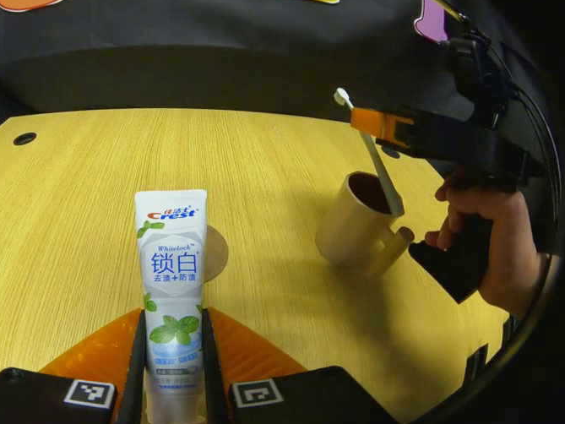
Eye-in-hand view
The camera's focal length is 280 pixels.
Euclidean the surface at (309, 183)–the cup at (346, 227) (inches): 6.6
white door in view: NO
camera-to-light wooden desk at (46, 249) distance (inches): 8.3
